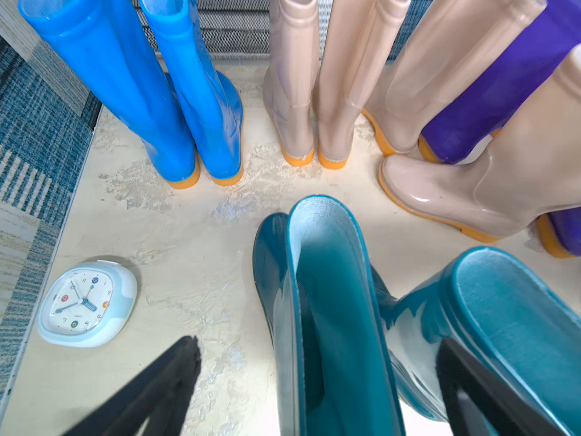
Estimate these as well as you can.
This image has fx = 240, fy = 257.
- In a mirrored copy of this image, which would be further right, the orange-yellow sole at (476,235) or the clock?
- The clock.
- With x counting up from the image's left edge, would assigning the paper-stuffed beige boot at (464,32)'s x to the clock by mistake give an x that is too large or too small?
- Too large.
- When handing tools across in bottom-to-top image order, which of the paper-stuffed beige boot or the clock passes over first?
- The clock.
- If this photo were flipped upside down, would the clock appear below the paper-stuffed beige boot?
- No.
